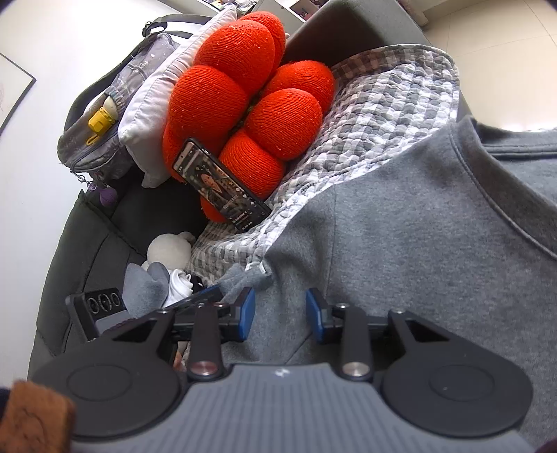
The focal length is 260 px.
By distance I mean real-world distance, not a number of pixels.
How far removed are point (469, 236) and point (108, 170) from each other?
671 mm

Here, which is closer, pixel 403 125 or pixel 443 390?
pixel 443 390

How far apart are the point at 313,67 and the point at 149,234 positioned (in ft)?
1.85

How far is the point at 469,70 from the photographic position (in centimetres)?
65.5

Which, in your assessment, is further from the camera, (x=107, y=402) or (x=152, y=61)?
(x=152, y=61)

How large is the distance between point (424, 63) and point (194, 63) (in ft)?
1.18

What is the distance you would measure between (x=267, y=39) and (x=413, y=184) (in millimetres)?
334

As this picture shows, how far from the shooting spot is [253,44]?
0.30 m

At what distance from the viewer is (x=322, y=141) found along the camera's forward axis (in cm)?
34.5

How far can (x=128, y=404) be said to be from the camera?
0.04m

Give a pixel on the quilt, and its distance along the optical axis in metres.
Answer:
(383,105), 0.297 metres

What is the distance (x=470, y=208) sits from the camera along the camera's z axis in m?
0.10

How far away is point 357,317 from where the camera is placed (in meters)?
0.09

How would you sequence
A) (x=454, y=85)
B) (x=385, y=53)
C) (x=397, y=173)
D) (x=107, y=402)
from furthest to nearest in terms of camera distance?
(x=385, y=53), (x=454, y=85), (x=397, y=173), (x=107, y=402)

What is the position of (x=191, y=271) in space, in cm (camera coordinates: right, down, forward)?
(-17.1, 7.7, 47.5)

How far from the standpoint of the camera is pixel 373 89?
31.2 centimetres

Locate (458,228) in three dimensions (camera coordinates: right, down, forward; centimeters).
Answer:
(8.3, -0.2, 10.0)

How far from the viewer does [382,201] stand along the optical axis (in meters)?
0.15
